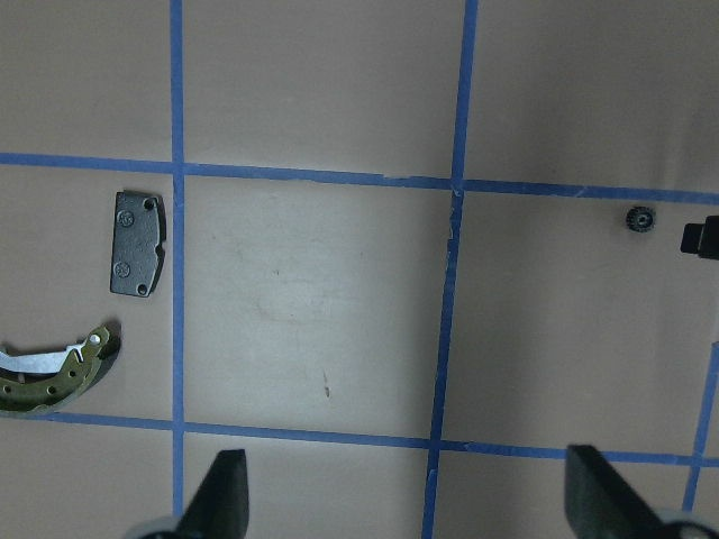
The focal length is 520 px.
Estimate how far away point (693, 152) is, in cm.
43.0
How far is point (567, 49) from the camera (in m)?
0.419
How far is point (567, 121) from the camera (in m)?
0.429
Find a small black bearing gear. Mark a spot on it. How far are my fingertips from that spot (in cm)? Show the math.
Where the fingertips would meet: pixel (402, 458), depth ≈ 16.0 cm
Small black bearing gear: pixel (640, 218), depth ≈ 43.4 cm
Forward = object depth − fingertip depth = 43.4 − 16.0 = 27.4 cm
Right of the fingertips ≈ 22.0 cm
Down from the fingertips ≈ -10.2 cm
Distance = √(forward² + right² + down²) = √(27.4² + 22.0² + (-10.2)²) = 36.6 cm
